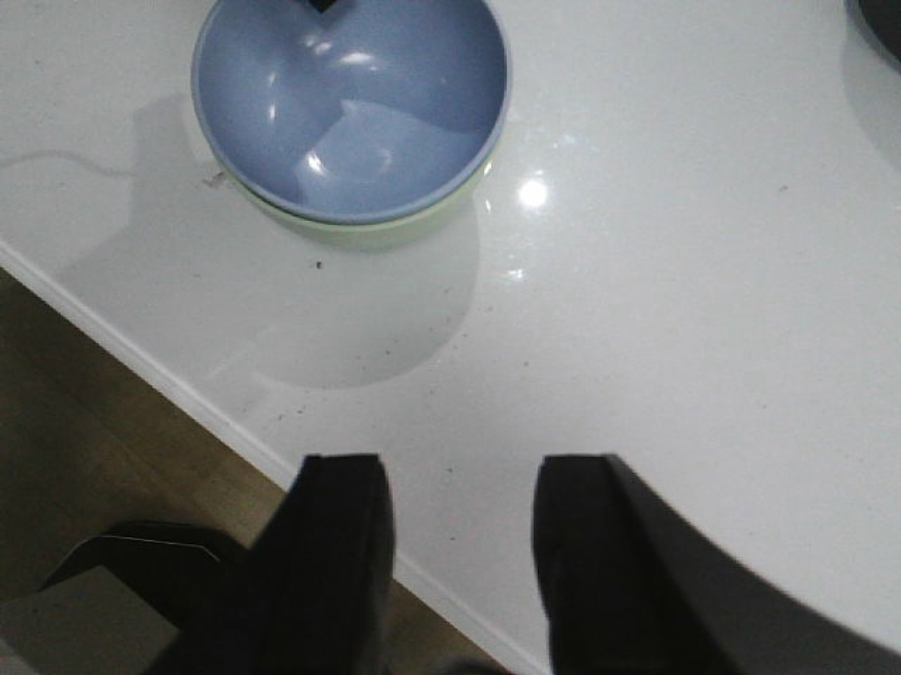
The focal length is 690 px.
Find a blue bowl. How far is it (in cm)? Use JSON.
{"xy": [352, 113], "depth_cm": 36.5}
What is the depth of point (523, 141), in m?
0.38
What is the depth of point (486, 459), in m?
0.31
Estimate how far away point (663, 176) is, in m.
0.37
